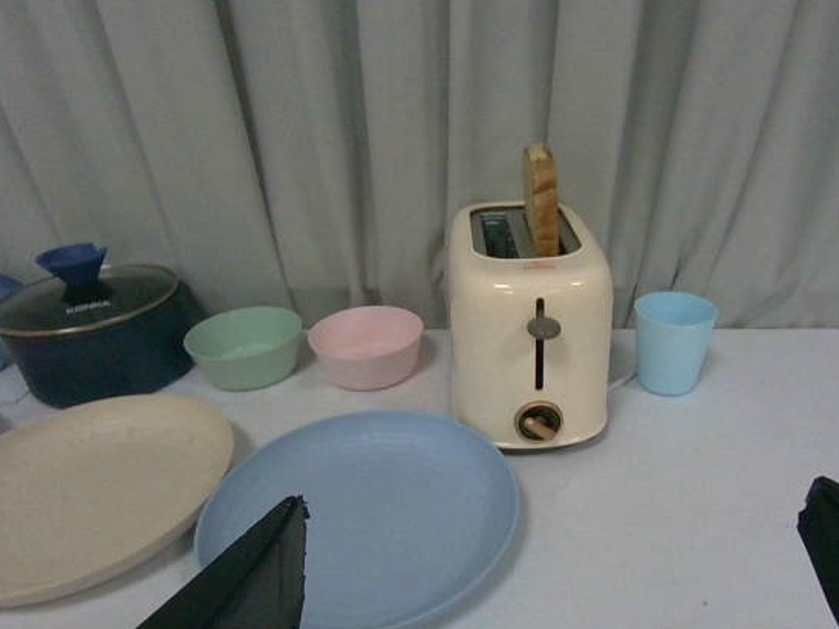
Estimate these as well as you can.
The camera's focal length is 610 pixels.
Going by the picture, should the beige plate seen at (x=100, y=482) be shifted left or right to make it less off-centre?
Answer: right
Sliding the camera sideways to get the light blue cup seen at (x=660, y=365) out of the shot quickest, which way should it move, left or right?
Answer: left
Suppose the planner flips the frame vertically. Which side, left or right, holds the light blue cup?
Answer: right
